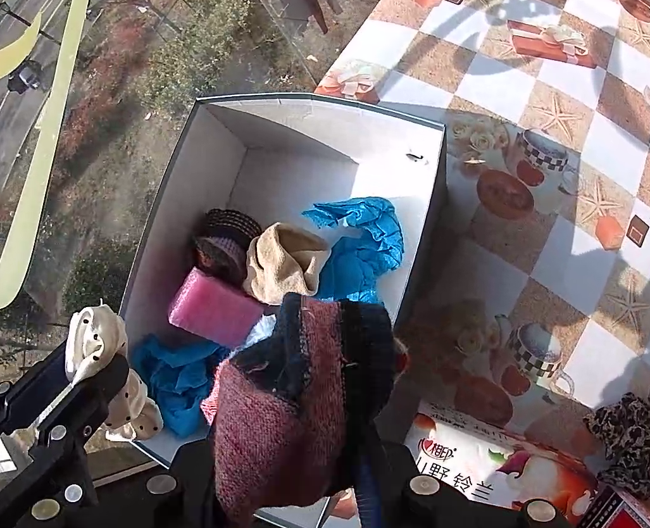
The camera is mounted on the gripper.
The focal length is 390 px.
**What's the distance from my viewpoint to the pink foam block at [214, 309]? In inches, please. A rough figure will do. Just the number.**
12

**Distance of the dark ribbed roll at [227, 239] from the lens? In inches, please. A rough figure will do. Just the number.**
13

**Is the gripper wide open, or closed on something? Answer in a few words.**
Closed on something

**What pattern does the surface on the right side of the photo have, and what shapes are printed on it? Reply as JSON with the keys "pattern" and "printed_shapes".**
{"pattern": "checkered", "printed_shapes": ["starfish", "cups", "hearts", "roses"]}

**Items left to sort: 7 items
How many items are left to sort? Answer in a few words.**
7 items

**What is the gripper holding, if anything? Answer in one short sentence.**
It is holding a piece of knitted fabric in dusty red and dark navy.

